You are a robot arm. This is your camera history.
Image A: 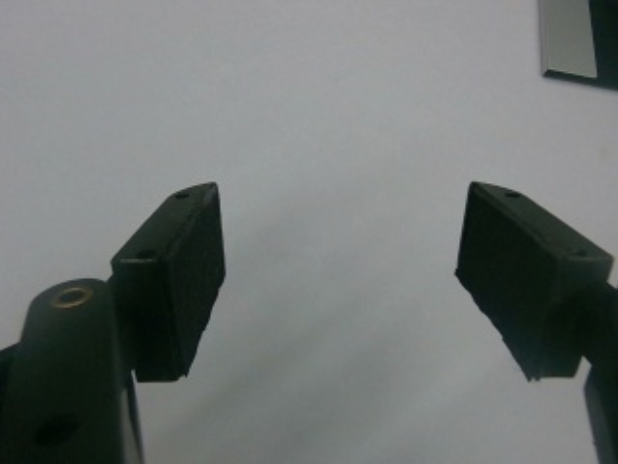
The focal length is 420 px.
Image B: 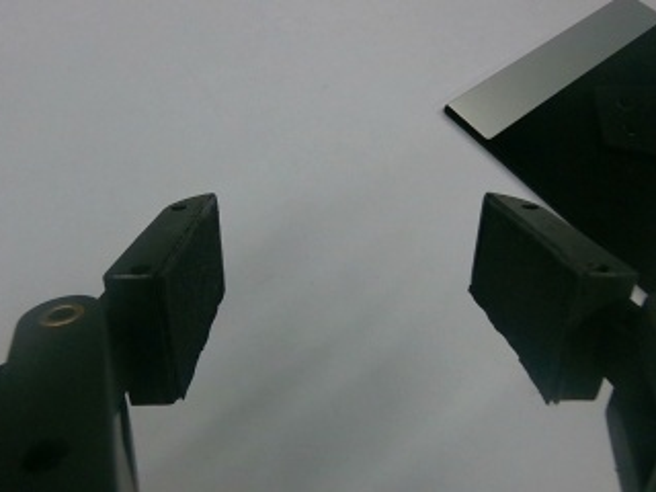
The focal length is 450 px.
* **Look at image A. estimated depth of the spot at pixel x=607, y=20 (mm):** 271
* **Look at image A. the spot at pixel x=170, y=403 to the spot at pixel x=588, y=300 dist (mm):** 144
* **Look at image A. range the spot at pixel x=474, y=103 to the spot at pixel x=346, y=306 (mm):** 144
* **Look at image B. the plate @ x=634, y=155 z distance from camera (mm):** 224
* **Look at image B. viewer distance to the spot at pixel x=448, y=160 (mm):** 219
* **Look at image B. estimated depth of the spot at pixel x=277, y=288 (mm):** 184
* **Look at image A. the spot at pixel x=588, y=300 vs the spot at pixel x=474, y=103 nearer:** spot at pixel x=588, y=300
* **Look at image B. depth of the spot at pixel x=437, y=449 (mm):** 160
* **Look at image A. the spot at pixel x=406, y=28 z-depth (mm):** 266
